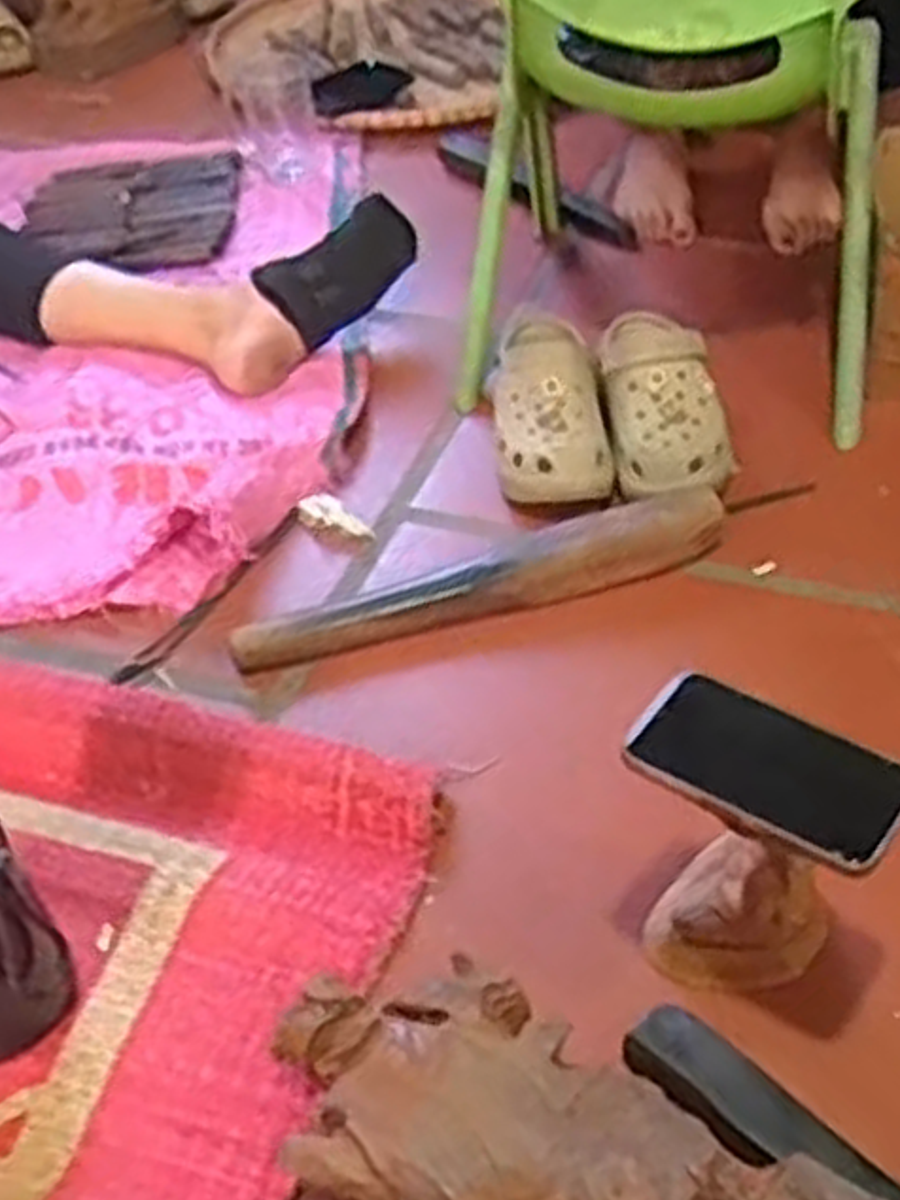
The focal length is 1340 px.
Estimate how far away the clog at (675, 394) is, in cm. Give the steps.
Endpoints: (644, 311), (679, 491)
Actual size ≈ 15.5 cm
Size in pixels = √((679 − 644)² + (491 − 311)²) = 183 px
Distance from the camera = focal length × actual size / size in pixels = 1340 × 15.5 / 183 = 113.5 cm
